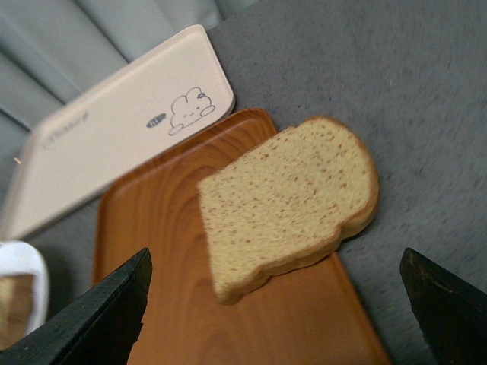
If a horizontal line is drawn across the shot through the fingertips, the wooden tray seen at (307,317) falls below it.
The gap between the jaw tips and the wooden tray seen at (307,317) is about 130 millimeters.
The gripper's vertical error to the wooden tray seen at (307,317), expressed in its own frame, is 112 millimeters down.
